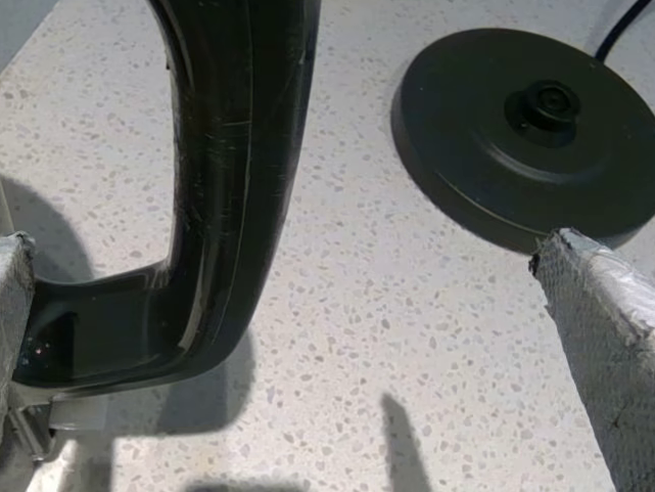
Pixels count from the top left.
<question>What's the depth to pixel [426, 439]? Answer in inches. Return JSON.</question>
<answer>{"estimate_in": 10.3}</answer>
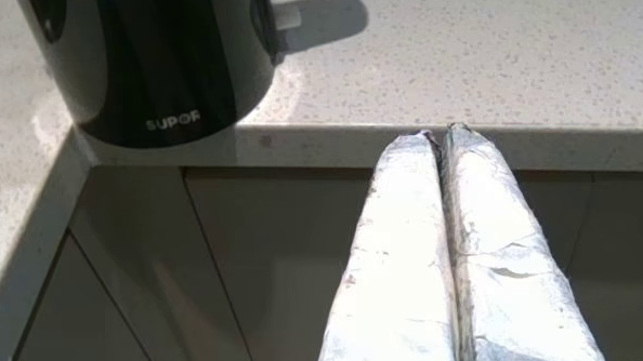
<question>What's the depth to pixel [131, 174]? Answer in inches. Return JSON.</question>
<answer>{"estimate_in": 20.4}</answer>
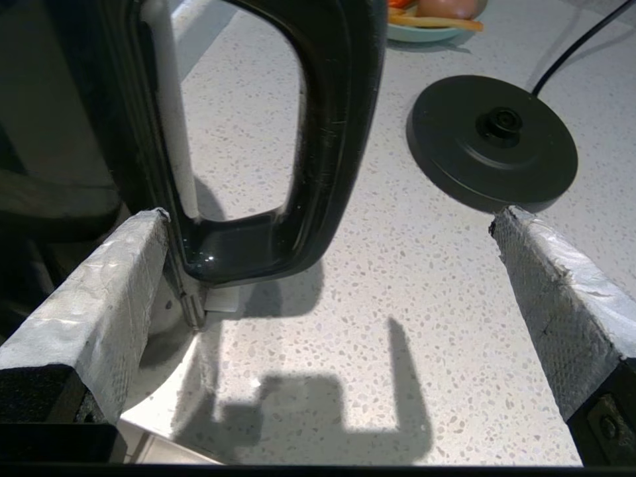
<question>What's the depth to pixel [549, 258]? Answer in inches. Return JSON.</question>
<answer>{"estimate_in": 4.1}</answer>
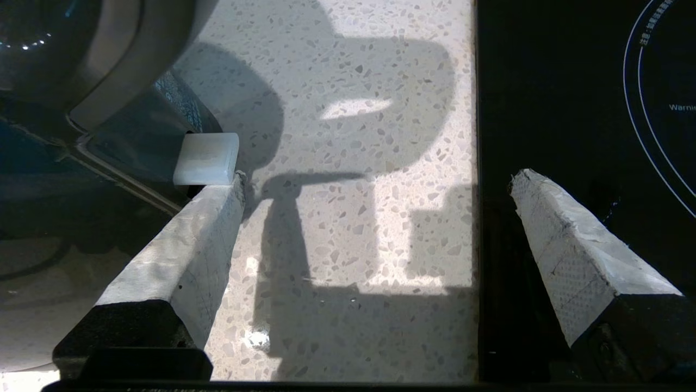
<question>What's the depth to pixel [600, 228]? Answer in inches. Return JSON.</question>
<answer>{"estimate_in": 3.7}</answer>
